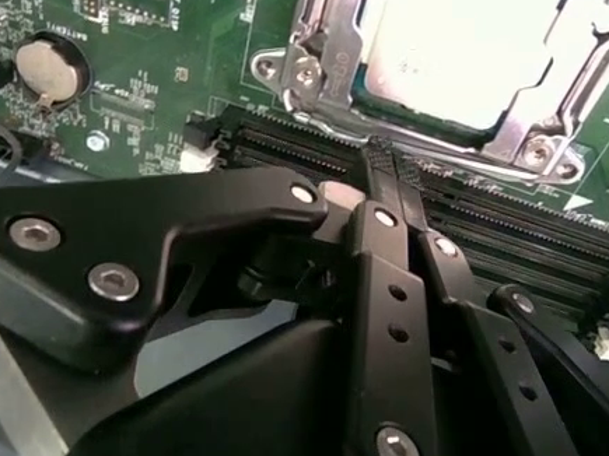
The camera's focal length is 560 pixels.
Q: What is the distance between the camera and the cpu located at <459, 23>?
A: 0.134 meters
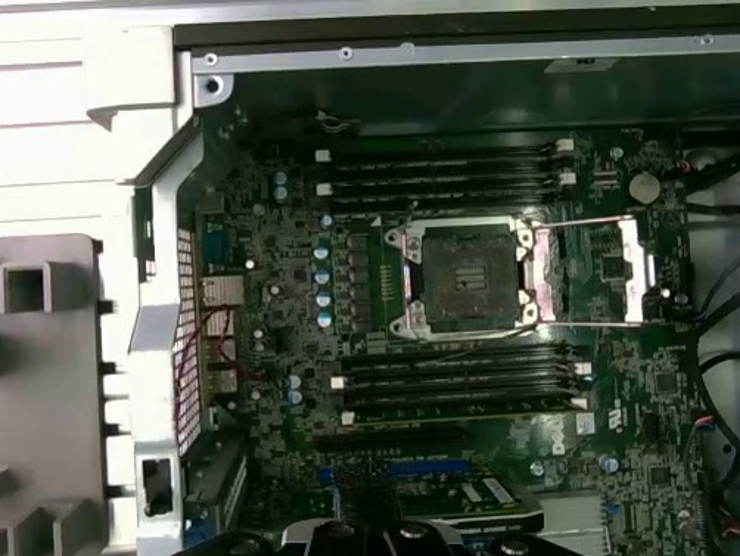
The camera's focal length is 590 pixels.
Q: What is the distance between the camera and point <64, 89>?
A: 0.366 meters
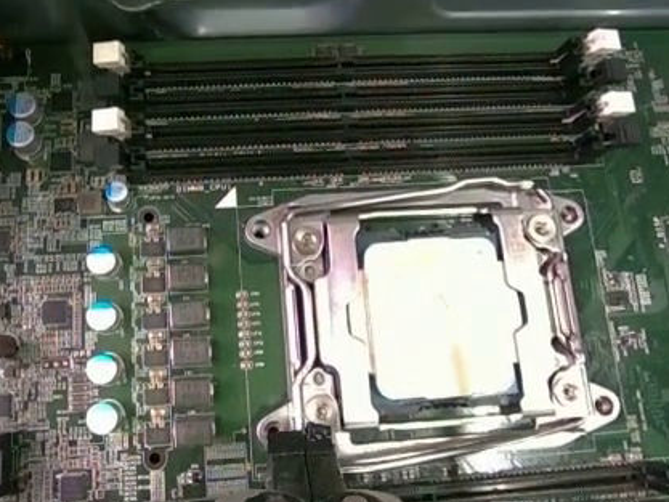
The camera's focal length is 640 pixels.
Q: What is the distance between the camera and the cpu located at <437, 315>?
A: 0.181 meters
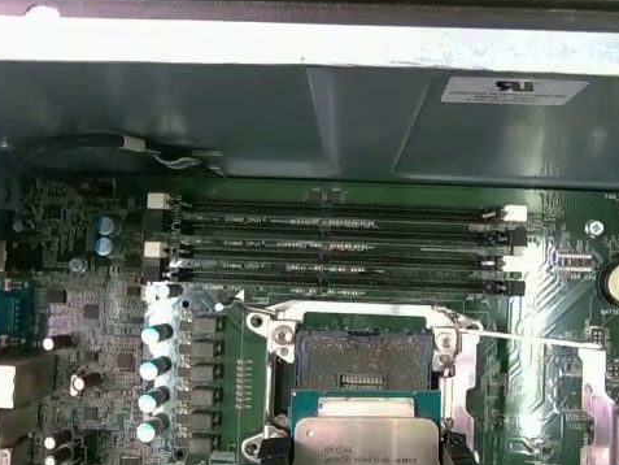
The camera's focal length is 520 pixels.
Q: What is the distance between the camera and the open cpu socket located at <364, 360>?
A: 0.219 meters
